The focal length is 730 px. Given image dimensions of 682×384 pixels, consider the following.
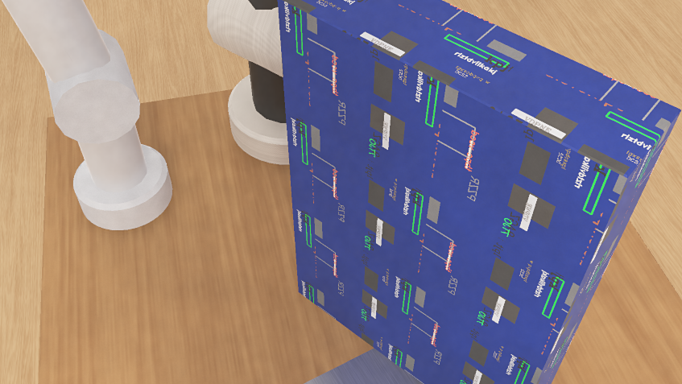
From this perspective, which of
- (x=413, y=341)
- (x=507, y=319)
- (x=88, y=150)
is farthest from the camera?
(x=88, y=150)

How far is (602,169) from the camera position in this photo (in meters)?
0.310

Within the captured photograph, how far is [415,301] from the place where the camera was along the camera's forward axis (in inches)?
19.02

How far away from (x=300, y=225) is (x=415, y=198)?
0.137 metres

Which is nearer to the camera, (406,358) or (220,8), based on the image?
(406,358)

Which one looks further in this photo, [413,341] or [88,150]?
[88,150]

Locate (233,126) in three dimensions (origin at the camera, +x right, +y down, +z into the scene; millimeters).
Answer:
(-104, -63, 703)

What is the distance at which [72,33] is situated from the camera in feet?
1.669

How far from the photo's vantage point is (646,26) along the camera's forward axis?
1.935 meters

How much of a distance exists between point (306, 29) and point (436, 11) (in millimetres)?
69

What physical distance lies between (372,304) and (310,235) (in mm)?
68

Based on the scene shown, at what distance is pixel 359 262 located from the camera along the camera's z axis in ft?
1.650

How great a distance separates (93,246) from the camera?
0.635 meters

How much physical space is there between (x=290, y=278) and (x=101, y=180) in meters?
0.182

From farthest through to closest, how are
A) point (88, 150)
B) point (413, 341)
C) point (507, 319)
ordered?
point (88, 150) → point (413, 341) → point (507, 319)

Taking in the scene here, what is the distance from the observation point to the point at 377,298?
0.517m

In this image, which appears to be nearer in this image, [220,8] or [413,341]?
[413,341]

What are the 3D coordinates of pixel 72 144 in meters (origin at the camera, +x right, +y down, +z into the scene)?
(-0.265, -0.047, 0.718)

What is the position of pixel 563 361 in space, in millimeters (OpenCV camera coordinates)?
(172, 132, 563)

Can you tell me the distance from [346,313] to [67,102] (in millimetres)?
262

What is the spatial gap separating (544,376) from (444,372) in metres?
0.078

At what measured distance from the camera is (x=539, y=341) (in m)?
0.416

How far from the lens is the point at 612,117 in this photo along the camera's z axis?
328 mm
